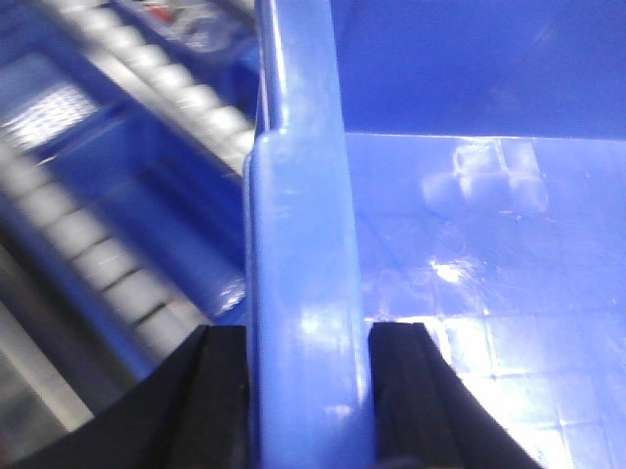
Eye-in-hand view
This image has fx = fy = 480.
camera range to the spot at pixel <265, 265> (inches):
3.8
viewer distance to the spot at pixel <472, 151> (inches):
11.7
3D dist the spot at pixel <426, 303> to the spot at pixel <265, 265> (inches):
7.8
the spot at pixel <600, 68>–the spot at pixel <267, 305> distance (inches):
11.6
